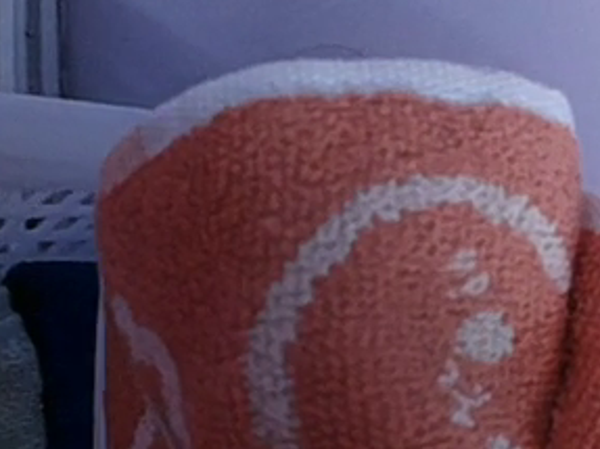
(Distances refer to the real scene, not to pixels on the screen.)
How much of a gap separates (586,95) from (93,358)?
147mm

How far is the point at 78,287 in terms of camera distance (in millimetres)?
179

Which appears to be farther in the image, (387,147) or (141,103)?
(141,103)

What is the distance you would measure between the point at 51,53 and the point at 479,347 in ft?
1.030

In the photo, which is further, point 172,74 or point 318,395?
point 172,74

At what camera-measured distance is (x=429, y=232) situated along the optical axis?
0.069 metres

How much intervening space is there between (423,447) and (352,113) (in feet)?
0.114

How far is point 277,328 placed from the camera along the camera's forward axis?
0.070m

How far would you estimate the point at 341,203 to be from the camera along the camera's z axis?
71 mm

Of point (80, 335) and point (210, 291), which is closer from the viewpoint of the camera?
point (210, 291)

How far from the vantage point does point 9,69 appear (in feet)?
0.912

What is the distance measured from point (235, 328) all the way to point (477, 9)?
158 millimetres

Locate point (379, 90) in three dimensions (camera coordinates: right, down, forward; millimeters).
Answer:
(8, -15, 76)

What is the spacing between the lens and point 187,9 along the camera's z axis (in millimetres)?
277

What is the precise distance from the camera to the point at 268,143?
0.073 metres

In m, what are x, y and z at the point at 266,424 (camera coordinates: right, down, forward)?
(-0.004, 0.020, 0.069)

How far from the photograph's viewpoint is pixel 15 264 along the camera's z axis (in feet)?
0.576

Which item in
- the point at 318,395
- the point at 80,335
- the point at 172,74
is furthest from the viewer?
the point at 172,74

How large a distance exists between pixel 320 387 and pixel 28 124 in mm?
104

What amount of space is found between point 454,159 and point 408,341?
0.020 meters

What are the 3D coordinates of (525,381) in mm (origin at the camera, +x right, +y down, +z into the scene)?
(23, 16, 68)

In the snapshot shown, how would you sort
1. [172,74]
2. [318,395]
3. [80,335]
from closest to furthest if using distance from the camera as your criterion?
[318,395] → [80,335] → [172,74]

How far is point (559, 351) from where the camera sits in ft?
0.234
